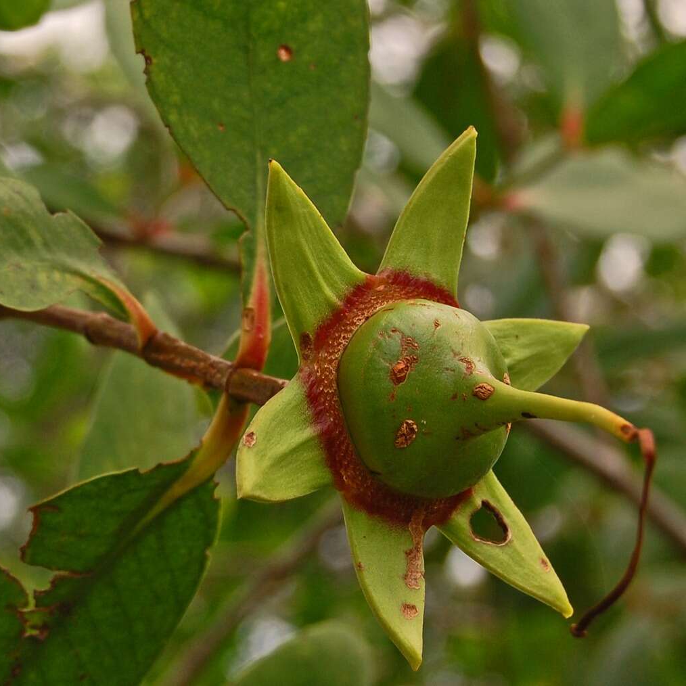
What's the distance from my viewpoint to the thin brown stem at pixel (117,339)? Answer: approx. 22.1 cm
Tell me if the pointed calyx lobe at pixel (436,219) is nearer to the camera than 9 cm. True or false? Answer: false
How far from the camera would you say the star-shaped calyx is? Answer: approx. 18.1 cm
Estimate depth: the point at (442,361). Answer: approx. 18.2 cm
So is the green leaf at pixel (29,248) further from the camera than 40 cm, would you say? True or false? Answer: false
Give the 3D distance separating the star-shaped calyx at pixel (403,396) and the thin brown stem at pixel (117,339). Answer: approx. 5.6 cm
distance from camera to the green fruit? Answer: approx. 18.1 cm
